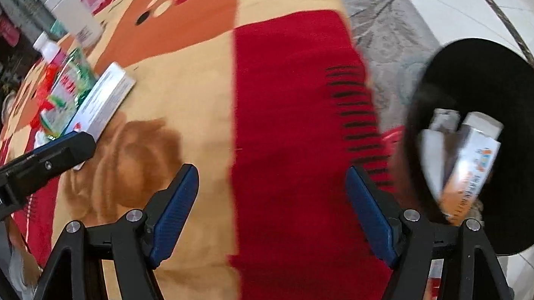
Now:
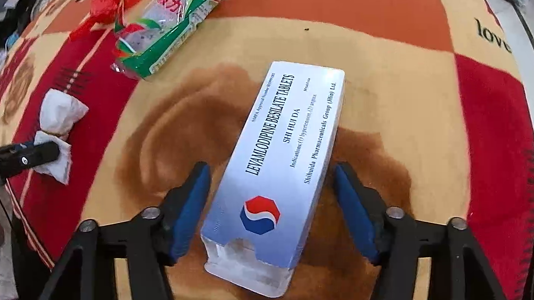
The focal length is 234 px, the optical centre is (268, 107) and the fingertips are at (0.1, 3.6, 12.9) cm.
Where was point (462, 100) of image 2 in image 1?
[235, 61]
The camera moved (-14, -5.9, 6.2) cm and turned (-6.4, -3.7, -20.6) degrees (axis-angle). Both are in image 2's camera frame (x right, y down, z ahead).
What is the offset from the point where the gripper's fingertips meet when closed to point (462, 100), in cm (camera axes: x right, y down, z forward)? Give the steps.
Match in image 1: (235, 61)
Lens distortion: too large to triangulate
Depth by eye ≈ 12.6 cm
Right of the camera ≈ 14.1 cm
Down from the camera ≈ -0.5 cm
Offset = (right, down, depth) - fingertips = (14.1, -0.5, 12.6) - (0.1, 3.6, 12.9) = (14.0, -4.1, -0.3) cm
Is that point where the fingertips would close? no
